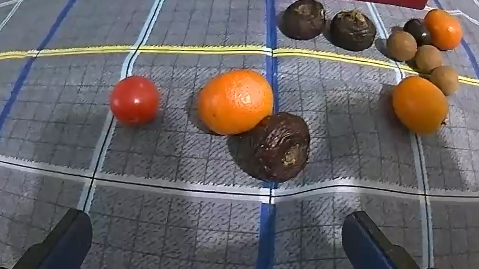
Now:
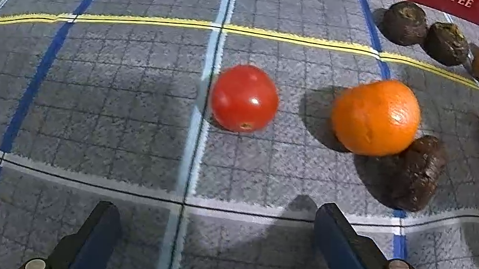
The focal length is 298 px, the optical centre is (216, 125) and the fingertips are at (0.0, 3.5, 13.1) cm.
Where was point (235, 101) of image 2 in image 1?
[123, 102]
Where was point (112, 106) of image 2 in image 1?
[56, 115]
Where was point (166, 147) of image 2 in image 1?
[87, 140]
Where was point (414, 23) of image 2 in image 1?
[309, 17]
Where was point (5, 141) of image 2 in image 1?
out of view
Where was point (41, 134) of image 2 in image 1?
[11, 138]
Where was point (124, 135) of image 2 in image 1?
[62, 134]
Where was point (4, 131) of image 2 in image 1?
out of view
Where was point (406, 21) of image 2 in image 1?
[300, 17]
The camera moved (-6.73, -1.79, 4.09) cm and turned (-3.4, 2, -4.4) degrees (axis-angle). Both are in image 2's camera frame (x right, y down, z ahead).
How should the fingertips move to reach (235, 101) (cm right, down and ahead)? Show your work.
Same point in image 1: (123, 102)
Lens distortion: small
With the camera's turn undone = (123, 102) rotated by (3.4, -2, 4.4) degrees = (114, 76)
Parallax in x = 114 − 235 = -121 px
Pixels from centre = 114 − 216 = -102 px
Depth = (focal length × move right − pixels from centre × move ahead) ÷ parallax = (298 × (-6.73) − (-102) × 4.09) ÷ (-121) = (-2005.54 − (-417.18)) ÷ (-121) = -1588.36 ÷ (-121) = 13.1 cm
Right of the camera = (x − centre x) × depth ÷ focal length = (235 − 216) × 13.1 ÷ 298 = 0.8 cm
Down from the camera = (y − centre y) × depth ÷ focal length = (101 − 125) × 13.1 ÷ 298 = -1.1 cm
Offset = (right, down, depth) − fingertips = (0.8, -1.1, 13.1) − (0.0, 3.5, 13.1) = (0.8, -4.6, 0.0) cm
Between the fingers? no
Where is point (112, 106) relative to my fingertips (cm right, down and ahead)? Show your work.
Same point in image 1: (56, 115)
Lens distortion: too large to triangulate
Depth ≈ 14.7 cm
Right of the camera ≈ -5.4 cm
Down from the camera ≈ -1.0 cm
Offset = (right, down, depth) − fingertips = (-5.4, -1.0, 14.7) − (0.0, 3.5, 13.1) = (-5.4, -4.5, 1.6) cm
Between the fingers? no
